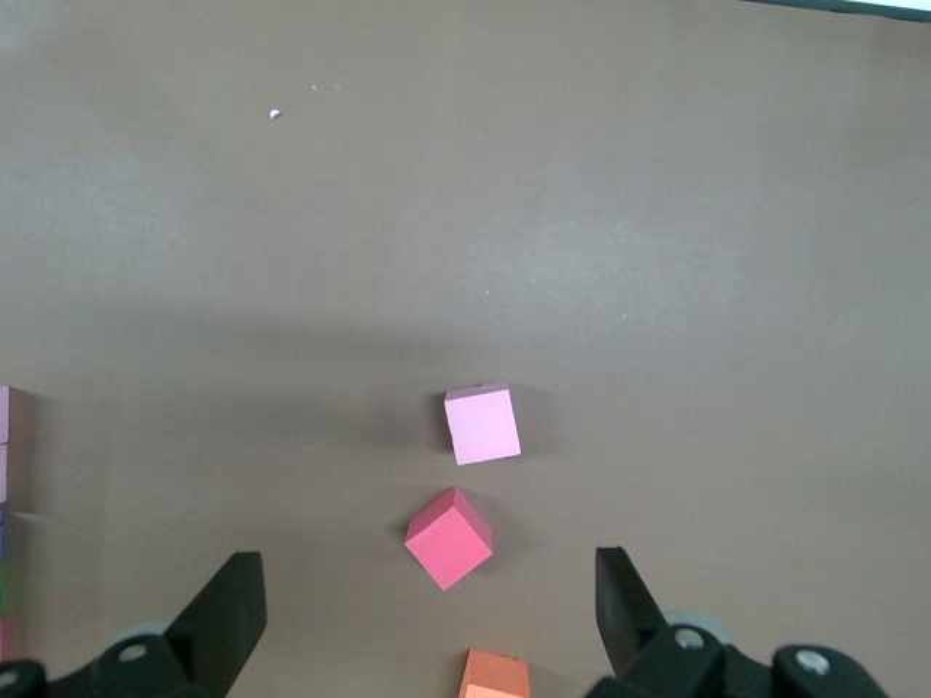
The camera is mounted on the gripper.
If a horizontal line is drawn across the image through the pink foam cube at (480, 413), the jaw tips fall below it.
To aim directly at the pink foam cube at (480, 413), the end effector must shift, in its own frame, down.
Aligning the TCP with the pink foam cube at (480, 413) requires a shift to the right.
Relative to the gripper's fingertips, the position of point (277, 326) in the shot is higher.
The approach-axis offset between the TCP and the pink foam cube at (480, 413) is 343 mm.
